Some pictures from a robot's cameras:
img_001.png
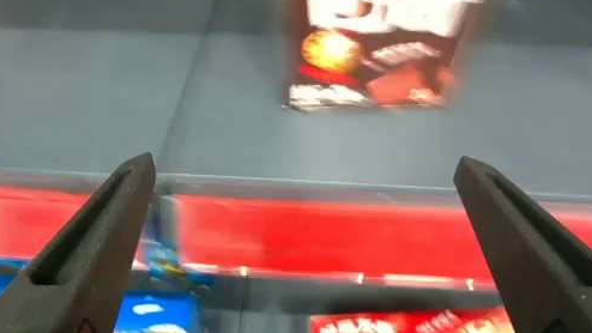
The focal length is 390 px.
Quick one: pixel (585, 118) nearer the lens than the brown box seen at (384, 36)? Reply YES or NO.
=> NO
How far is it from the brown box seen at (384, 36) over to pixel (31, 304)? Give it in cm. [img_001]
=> 19.1 centimeters
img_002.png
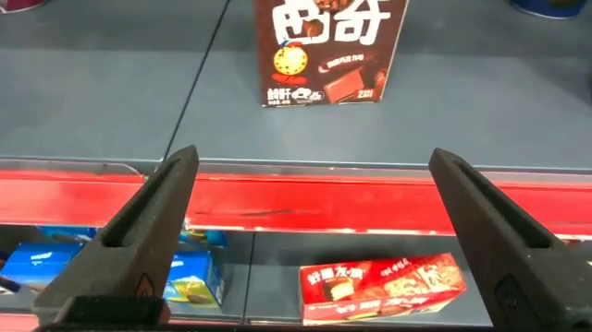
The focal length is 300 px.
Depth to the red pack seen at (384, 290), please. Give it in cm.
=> 44.5 centimeters
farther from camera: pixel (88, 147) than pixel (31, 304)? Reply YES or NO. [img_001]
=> YES
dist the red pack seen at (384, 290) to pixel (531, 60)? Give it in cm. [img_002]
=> 34.2 centimeters
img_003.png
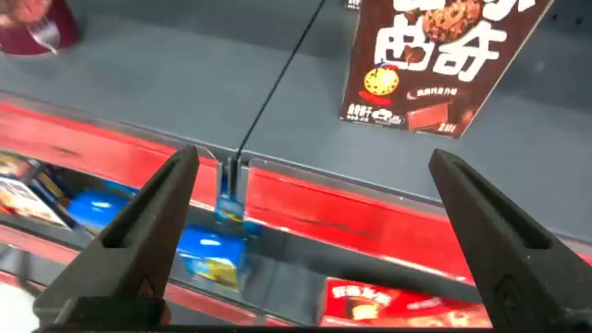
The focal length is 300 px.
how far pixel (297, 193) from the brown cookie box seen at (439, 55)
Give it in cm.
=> 12.9 centimeters
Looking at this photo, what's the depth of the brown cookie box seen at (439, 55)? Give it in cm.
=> 19.1 centimeters
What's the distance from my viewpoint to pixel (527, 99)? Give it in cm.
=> 26.9 centimeters
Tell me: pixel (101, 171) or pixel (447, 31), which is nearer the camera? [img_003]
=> Pixel (447, 31)
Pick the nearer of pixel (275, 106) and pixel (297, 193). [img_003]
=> Pixel (297, 193)
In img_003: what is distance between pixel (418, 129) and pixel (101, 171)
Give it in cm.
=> 25.2 centimeters
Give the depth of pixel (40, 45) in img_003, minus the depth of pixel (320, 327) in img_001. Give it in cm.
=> -18.6 centimeters
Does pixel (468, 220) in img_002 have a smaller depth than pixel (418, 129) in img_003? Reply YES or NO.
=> YES
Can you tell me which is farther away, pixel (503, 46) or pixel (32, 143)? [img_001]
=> Pixel (503, 46)
